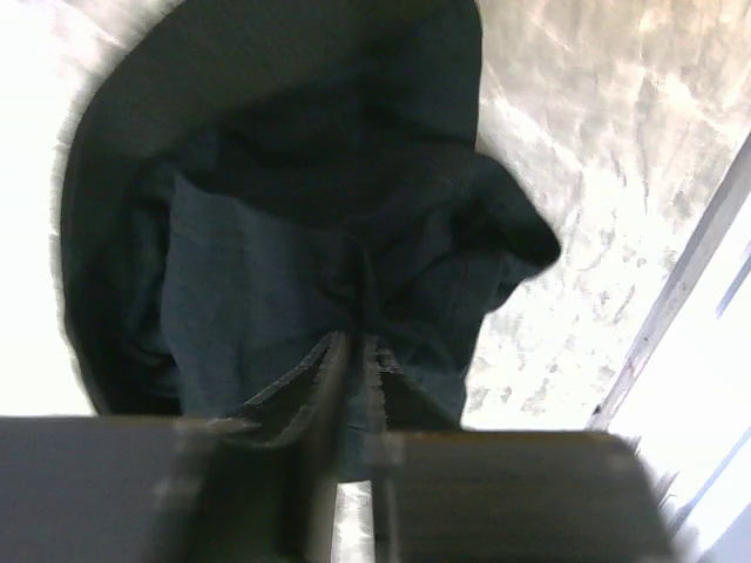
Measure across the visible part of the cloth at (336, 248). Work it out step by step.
Actual span ≈ 18.3 cm
Endpoints: (70, 332), (522, 190)
Span in pixels = √((522 − 70)² + (332 − 190)²) = 474 px
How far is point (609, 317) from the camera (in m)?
0.188
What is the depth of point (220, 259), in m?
0.163
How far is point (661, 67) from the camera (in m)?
0.145
